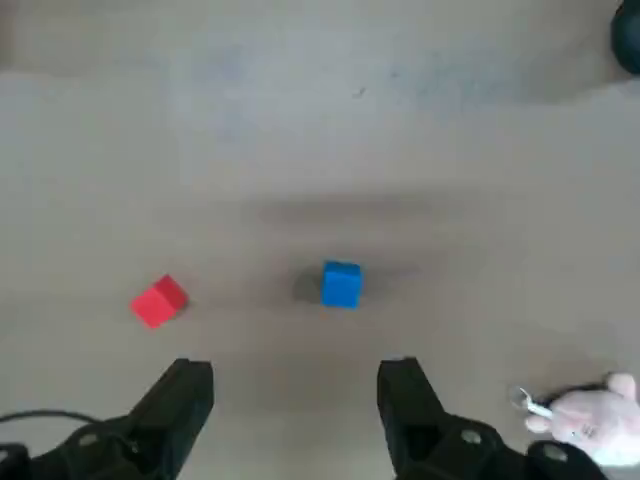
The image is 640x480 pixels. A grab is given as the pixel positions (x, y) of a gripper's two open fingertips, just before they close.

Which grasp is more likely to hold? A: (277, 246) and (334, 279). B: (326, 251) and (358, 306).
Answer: B

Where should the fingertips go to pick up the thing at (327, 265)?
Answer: [[312, 278], [367, 283]]

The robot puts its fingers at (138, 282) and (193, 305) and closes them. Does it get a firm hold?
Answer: Yes

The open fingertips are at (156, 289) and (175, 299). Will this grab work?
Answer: No

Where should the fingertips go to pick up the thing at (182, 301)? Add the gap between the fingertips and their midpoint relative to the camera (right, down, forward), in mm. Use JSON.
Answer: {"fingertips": [[140, 282], [188, 311]], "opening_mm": 58, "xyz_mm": [-166, 55, 403]}

